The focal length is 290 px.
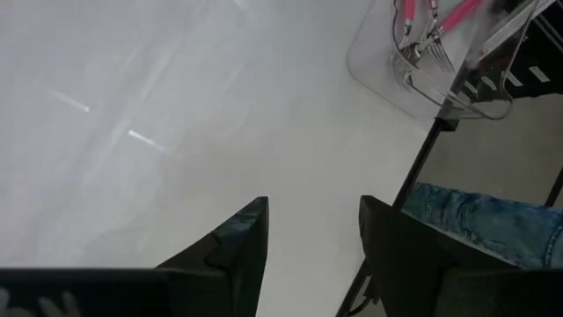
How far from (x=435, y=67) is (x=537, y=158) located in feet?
6.113

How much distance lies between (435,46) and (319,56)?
17.4 cm

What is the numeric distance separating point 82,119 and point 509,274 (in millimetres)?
338

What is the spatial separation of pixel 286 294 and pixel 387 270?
31.0 cm

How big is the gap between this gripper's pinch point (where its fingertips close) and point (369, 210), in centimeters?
2.7

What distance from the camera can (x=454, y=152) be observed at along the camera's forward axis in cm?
151.4

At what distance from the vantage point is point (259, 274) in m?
0.088

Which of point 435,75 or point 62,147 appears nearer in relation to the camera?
point 62,147

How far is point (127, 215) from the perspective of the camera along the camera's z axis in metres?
0.297

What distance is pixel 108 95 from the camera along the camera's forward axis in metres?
0.285

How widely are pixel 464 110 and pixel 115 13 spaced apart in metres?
0.376

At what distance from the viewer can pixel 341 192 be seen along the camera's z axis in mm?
370

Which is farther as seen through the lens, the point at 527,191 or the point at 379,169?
the point at 527,191

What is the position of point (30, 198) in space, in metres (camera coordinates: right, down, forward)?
(-0.243, 0.036, 0.271)

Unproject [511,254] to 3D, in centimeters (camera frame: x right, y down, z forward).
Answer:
(55.9, 22.8, 69.2)

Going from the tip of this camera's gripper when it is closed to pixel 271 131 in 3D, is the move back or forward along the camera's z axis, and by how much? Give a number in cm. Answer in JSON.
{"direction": "forward", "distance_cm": 22.8}

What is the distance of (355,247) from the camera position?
0.381 m

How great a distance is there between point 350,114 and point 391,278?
1.016 feet

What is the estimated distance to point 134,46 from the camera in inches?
11.38

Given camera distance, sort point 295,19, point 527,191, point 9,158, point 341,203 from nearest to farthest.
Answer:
point 9,158 < point 295,19 < point 341,203 < point 527,191

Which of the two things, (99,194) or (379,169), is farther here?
(379,169)

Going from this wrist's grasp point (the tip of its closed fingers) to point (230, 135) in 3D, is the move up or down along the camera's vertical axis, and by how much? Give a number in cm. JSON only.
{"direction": "up", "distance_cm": 4.9}

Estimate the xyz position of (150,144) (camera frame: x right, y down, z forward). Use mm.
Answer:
(-140, -17, 300)

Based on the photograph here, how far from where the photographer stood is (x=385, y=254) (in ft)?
0.261

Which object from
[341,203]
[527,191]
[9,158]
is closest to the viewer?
[9,158]

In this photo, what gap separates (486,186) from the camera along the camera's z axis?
62.71 inches

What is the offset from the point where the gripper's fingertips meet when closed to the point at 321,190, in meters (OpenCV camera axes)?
(0.038, 0.018, 0.252)
